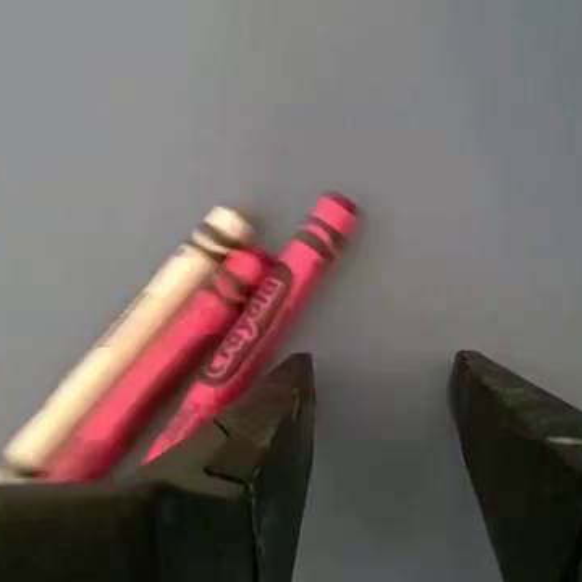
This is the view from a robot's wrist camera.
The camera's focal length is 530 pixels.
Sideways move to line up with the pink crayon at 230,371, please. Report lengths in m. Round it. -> About 0.03 meters to the left.
